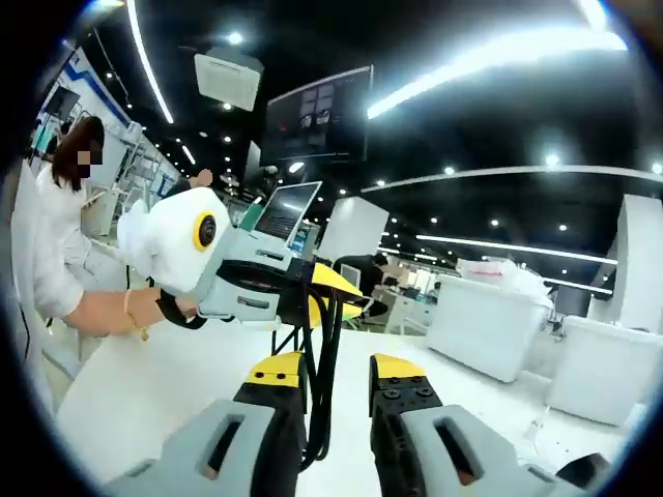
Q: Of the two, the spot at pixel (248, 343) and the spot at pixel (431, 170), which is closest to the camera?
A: Closer: the spot at pixel (248, 343)
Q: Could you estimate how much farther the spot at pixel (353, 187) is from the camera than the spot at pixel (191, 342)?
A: Just about 499.0 cm.
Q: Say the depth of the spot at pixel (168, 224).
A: Estimated at 10.6 cm.
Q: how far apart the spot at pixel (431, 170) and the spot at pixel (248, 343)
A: Roughly 378.1 cm in a straight line.
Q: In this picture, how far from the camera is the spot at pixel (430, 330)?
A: 72.8 cm.
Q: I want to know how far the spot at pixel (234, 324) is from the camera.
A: Looks like 41.1 cm.
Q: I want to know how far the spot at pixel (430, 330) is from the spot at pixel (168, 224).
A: Somewhere around 82.4 cm.
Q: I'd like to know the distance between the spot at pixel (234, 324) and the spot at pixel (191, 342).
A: roughly 14.8 cm
